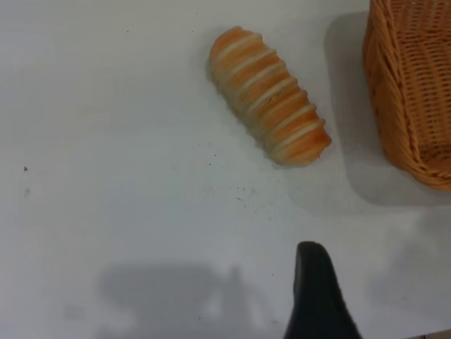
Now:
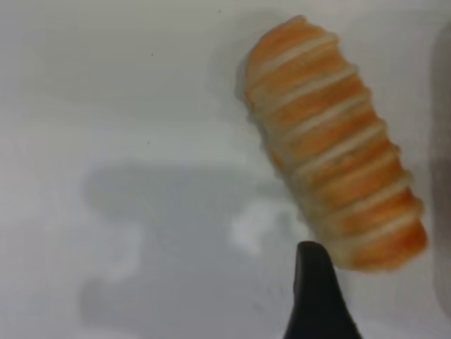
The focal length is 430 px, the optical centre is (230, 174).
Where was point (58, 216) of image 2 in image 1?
[110, 159]
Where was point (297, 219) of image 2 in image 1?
[255, 146]
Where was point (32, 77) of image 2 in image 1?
[84, 83]
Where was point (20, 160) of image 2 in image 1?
[83, 130]
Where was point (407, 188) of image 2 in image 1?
[311, 110]
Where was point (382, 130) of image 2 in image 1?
[294, 81]
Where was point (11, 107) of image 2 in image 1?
[74, 101]
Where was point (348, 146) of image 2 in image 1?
[273, 91]
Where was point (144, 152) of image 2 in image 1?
[156, 118]
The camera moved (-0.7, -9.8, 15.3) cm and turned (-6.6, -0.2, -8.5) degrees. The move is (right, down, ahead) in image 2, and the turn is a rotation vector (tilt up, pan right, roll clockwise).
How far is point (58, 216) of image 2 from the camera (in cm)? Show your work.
Same point in image 1: (110, 159)
Lens distortion: small
Corrected for the turn = (110, 159) rotated by (6.6, 0.2, 8.5) degrees = (117, 91)
Shift in y = 91 - 216 = -125 px
Pixels from centre = 91 - 174 = -83 px
Depth = (focal length · move down - pixels from centre · move ahead) / shift = (430 · (-9.8) - (-83) · 15.3) / (-125) = (-4214 - (-1269.9)) / (-125) = -2944.1 / (-125) = 23.6 cm
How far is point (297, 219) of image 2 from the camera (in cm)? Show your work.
Same point in image 1: (255, 146)
Lens distortion: small
Corrected for the turn = (255, 146) rotated by (6.6, 0.2, 8.5) degrees = (264, 100)
Shift in y = 100 - 219 = -119 px
Pixels from centre = 100 - 174 = -74 px
Depth = (focal length · move down - pixels from centre · move ahead) / shift = (430 · (-9.8) - (-74) · 15.3) / (-119) = (-4214 - (-1132.2)) / (-119) = -3081.8 / (-119) = 25.9 cm
